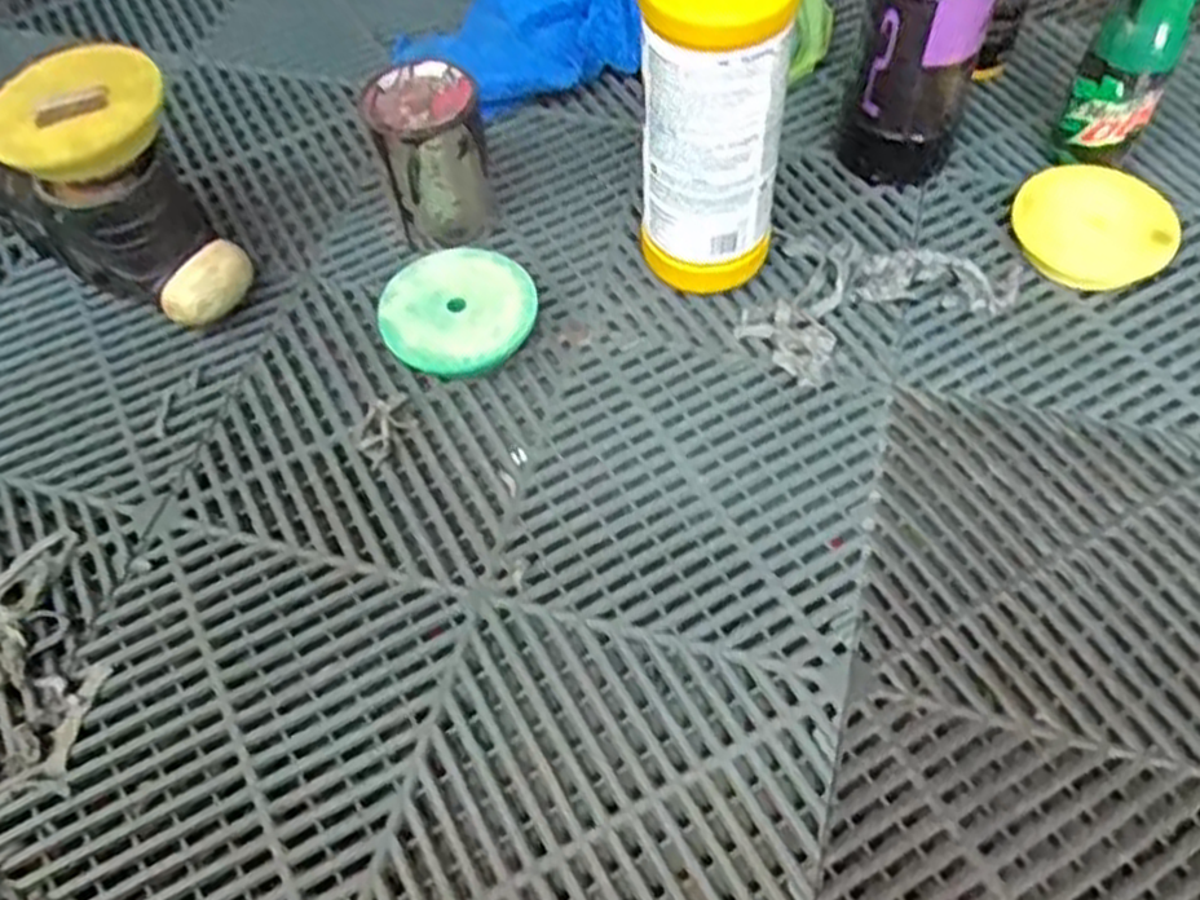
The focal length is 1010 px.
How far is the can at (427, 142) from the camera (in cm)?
68.3
